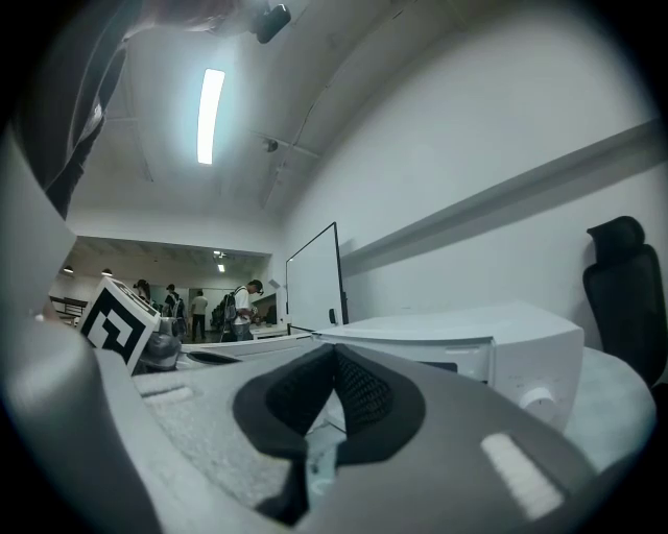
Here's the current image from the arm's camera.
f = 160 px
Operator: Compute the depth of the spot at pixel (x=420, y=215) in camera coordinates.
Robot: 83 centimetres
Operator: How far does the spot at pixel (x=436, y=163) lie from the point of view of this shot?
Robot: 73 centimetres
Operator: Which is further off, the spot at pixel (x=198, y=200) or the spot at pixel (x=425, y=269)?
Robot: the spot at pixel (x=198, y=200)
